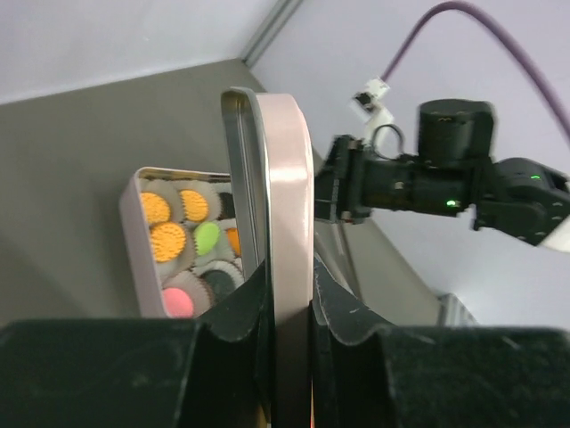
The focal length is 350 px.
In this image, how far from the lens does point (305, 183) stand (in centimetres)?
8.6

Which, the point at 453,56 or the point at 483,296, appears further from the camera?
the point at 483,296

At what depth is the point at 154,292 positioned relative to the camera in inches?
13.73

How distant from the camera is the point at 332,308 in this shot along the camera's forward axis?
8.4 centimetres

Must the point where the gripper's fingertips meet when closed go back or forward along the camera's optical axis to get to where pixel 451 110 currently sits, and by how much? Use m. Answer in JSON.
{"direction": "forward", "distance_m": 0.175}

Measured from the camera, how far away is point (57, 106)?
42.1cm

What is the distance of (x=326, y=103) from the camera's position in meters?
0.750

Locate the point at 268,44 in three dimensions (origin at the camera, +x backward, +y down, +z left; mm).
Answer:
(-741, -365, 45)

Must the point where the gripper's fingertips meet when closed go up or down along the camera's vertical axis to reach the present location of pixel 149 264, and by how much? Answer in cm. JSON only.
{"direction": "down", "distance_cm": 3.2}

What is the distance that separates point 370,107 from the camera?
40.4 cm

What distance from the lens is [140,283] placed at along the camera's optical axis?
1.211ft

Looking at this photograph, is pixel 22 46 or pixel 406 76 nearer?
pixel 22 46

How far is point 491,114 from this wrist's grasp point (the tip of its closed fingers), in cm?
27.0

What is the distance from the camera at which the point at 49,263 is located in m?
0.337

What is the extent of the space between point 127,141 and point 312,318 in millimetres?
453

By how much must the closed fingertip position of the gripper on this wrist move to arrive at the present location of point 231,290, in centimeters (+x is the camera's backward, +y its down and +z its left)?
(-27.8, 7.3, 7.3)

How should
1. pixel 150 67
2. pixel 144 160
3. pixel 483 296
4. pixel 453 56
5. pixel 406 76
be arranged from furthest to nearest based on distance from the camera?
pixel 483 296, pixel 406 76, pixel 453 56, pixel 150 67, pixel 144 160

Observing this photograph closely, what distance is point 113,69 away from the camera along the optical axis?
0.480 m

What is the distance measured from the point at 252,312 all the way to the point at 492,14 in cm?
67.4

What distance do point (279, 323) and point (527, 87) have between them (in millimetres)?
677

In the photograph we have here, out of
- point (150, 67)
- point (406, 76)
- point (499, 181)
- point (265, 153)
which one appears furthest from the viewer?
point (406, 76)

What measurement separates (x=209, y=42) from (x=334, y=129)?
311mm

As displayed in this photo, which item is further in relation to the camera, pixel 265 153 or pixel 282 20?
pixel 282 20

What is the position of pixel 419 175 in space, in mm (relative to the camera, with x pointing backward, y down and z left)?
(-368, -42, -138)

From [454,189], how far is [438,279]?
1.807 ft

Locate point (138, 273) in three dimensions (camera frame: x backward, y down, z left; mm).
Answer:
(-373, 63, 163)

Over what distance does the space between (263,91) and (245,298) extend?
70.7 cm
